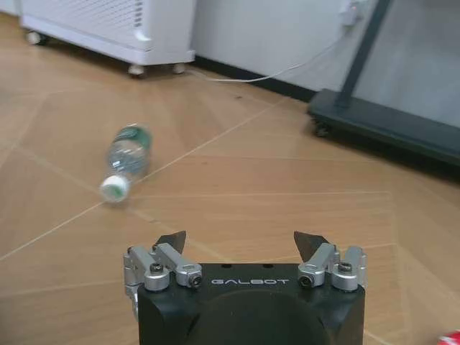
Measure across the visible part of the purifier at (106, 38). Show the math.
Real span ≈ 62.2 cm
Opposite edges: (26, 38), (190, 38)
Span in the image = 190 - 26 = 164 px
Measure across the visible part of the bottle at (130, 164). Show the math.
Real span ≈ 5.9 cm
Opposite edges: (108, 159), (146, 168)
Span in the image = √((146 - 108)² + (168 - 159)²) = 39 px
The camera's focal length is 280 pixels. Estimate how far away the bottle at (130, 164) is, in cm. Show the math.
Depth = focal length × real span / span in the image = 280 × 5.9 / 39 = 42.4 cm
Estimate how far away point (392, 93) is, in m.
1.072
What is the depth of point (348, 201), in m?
0.538
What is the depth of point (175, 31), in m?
0.984
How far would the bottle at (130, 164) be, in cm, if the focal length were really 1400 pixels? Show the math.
Depth = focal length × real span / span in the image = 1400 × 5.9 / 39 = 211.8 cm
